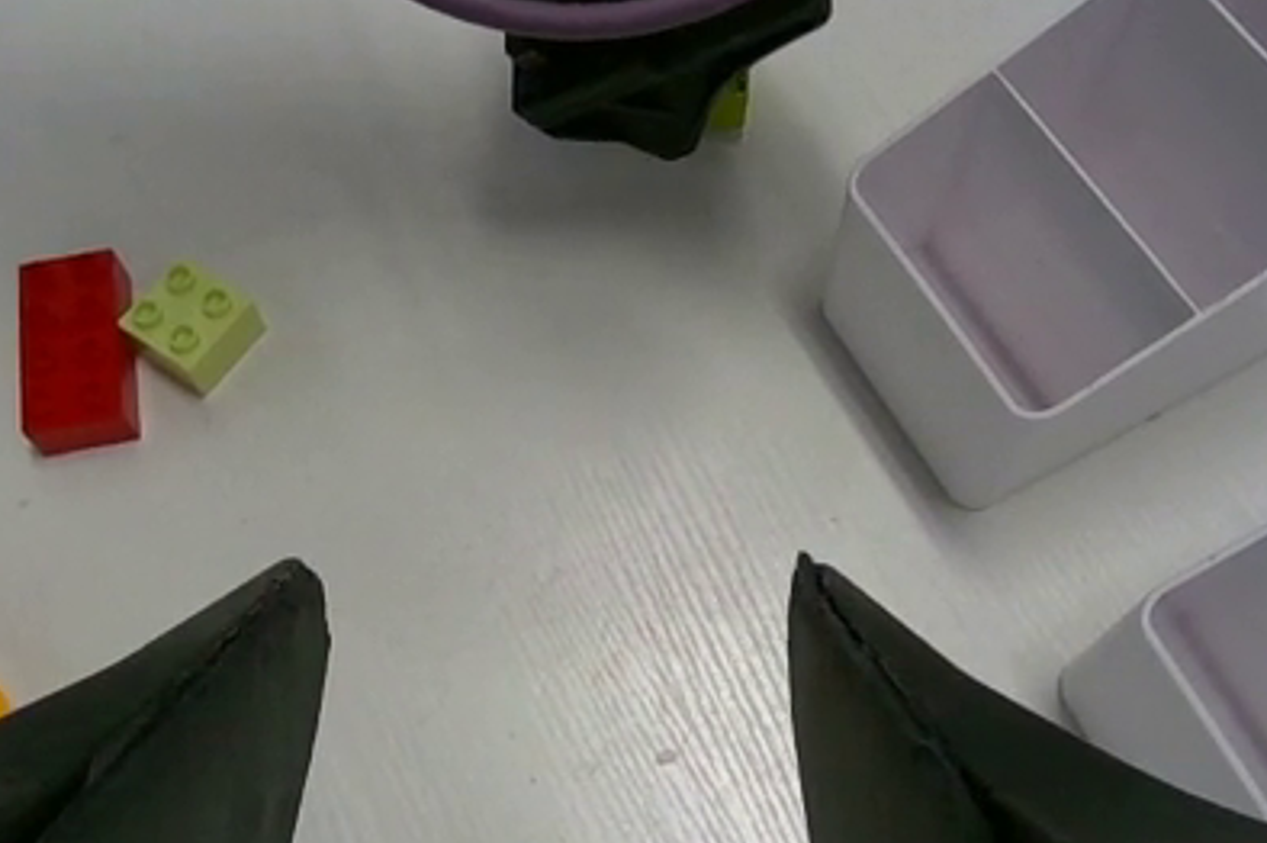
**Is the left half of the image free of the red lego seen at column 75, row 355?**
No

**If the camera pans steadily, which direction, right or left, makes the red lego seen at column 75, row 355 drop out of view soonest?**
Right

